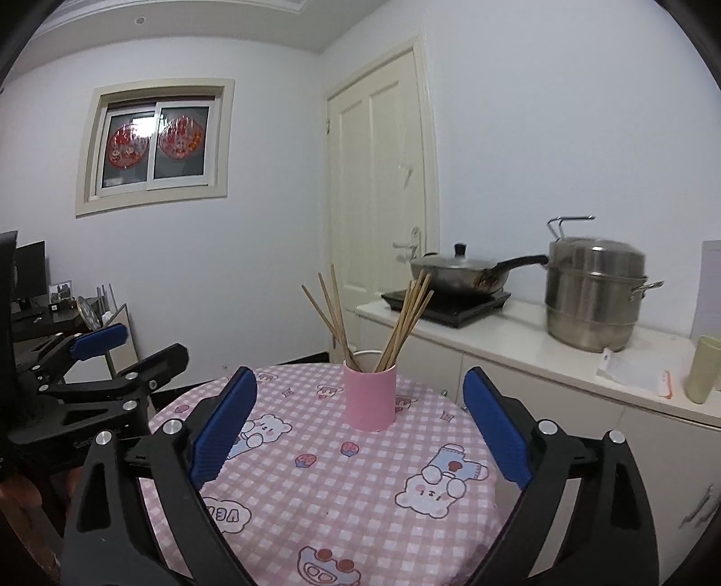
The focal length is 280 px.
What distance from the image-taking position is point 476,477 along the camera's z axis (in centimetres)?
27.8

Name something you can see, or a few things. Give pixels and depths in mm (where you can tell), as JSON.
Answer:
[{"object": "steel steamer pot", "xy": [590, 293], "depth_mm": 437}, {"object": "pink cup", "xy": [370, 395], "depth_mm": 382}, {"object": "white counter", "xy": [517, 347], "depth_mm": 518}, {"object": "pale green cup", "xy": [703, 369]}, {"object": "lidded wok", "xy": [459, 272], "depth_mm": 694}]

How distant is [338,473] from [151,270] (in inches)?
62.91

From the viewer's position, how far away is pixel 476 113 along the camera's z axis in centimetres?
87.1

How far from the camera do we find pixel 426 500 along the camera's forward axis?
25.5cm

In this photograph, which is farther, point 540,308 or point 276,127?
point 276,127

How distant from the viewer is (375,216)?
1476 millimetres

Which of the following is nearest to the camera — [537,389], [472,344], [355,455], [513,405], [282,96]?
[513,405]

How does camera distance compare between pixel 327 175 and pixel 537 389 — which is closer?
pixel 537 389

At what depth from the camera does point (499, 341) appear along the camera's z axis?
0.56 metres

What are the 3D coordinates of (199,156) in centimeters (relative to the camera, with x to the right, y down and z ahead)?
(-102.4, -88.6, 142.0)

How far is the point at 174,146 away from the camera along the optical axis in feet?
4.28

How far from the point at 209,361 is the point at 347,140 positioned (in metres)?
1.66

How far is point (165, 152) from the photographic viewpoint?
4.202 ft

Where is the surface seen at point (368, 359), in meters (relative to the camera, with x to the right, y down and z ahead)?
(0.015, 0.107, 0.448)

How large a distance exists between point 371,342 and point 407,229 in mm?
684

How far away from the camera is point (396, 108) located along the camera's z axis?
119.9cm

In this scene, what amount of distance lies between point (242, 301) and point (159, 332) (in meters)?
0.59
